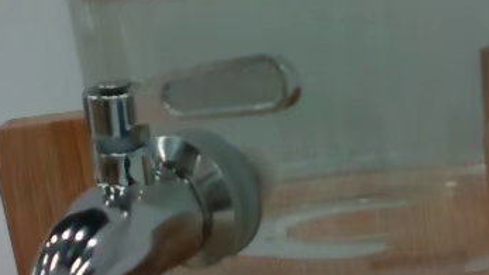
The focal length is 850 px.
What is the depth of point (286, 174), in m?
0.204
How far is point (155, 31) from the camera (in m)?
0.201
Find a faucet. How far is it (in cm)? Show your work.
Location: (175, 198)
Endpoints: (85, 191), (251, 240)
Apparent size = sqrt((251 - 85)^2 + (240 - 191)^2) = 173 px
Actual size: about 4.3 cm
Depth = focal length * actual size / apparent size = 850 * 4.3 / 173 = 21.1 cm
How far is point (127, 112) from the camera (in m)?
0.183
